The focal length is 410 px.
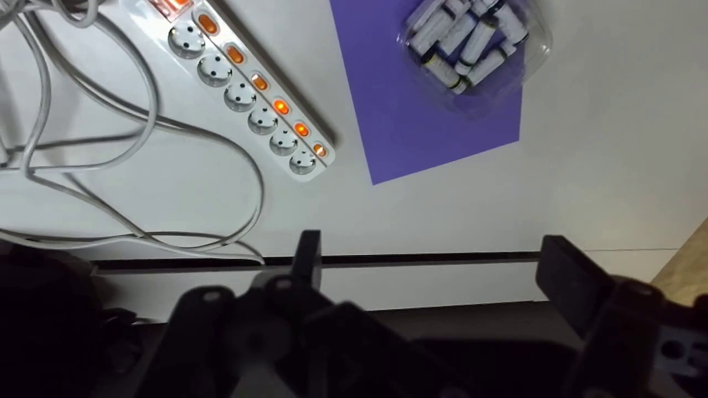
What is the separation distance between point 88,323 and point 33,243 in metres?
0.150

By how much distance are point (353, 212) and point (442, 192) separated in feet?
0.536

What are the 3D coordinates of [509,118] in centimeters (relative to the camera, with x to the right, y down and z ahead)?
(25.0, -13.4, 66.0)

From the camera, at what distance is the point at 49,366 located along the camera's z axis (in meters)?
0.581

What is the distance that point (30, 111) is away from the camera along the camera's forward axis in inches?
19.46

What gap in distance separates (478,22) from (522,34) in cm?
7.1

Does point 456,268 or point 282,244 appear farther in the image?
point 456,268

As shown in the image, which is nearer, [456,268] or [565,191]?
[565,191]

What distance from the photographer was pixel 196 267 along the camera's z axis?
2.334 feet

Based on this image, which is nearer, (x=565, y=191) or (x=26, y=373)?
(x=26, y=373)

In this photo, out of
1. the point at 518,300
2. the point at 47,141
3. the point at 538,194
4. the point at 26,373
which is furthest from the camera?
the point at 518,300

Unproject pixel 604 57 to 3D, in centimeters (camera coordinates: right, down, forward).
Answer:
(38.5, -22.2, 63.0)

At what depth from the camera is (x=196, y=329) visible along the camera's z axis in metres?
0.094

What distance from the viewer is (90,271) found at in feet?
2.164

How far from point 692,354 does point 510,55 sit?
1.751ft

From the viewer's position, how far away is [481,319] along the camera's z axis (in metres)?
0.954

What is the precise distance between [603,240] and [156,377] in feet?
3.429

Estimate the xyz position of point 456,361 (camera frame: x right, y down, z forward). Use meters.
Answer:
(0.022, 0.035, 0.087)

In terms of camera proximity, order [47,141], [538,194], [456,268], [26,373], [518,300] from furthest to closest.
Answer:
[518,300] → [456,268] → [538,194] → [26,373] → [47,141]

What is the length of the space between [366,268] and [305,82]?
404 mm

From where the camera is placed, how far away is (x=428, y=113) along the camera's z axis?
2.036 feet

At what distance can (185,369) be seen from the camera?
83mm

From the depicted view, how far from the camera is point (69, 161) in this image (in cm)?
54.3
